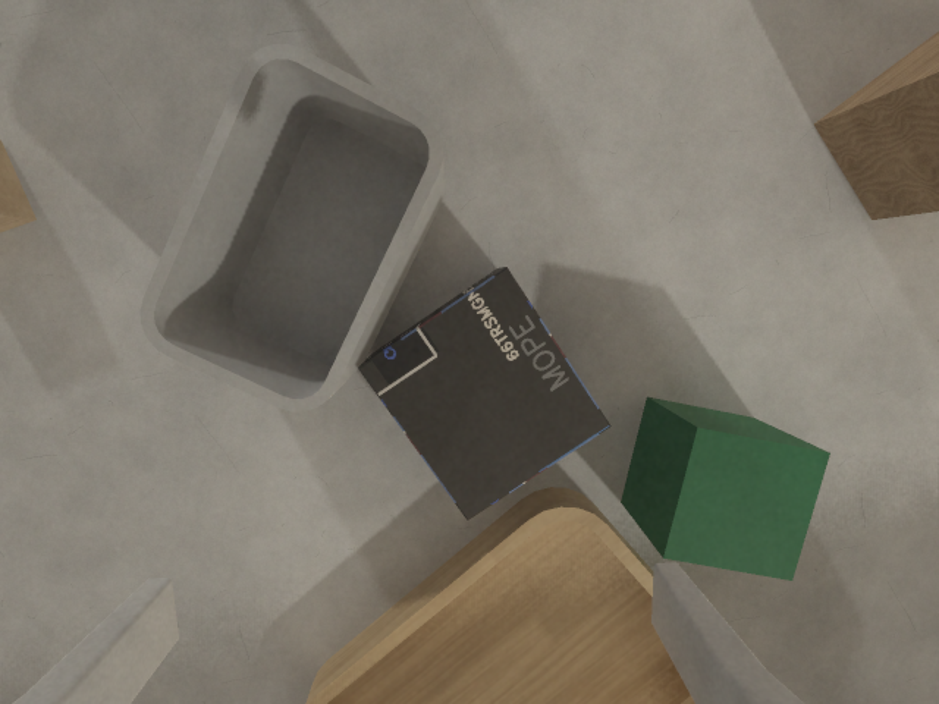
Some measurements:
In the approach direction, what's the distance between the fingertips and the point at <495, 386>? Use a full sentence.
For the fingertips to be even with the point at <495, 386>, the arm must advance 10.7 centimetres.
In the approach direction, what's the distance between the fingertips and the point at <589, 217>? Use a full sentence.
For the fingertips to be even with the point at <589, 217>, the arm must advance 15.3 centimetres.
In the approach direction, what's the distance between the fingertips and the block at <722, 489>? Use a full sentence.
For the fingertips to be even with the block at <722, 489>, the arm must advance 9.7 centimetres.
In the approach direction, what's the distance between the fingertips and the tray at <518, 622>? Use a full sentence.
For the fingertips to be even with the tray at <518, 622>, the arm must advance 14.4 centimetres.
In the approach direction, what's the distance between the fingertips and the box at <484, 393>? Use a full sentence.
For the fingertips to be even with the box at <484, 393>, the arm must advance 10.7 centimetres.
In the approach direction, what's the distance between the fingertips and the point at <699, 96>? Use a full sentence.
For the fingertips to be even with the point at <699, 96>, the arm must advance 15.6 centimetres.
